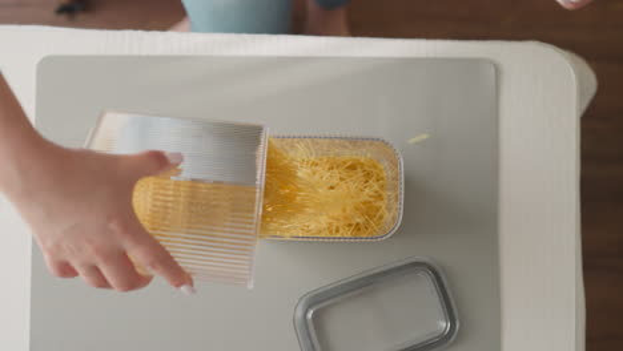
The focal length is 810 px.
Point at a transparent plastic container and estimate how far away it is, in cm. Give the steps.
Position in the image: (197, 189)
Endpoints: (141, 115), (252, 285)
Apparent span = √((252 − 141)² + (285 − 115)²) = 203 px
True span ≈ 20.0 cm
Distance = focal length × true span ÷ apparent span = 810 × 20.0 ÷ 203 = 79.8 cm
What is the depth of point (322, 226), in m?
0.93
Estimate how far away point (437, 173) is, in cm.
100.6
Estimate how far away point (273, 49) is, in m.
1.02
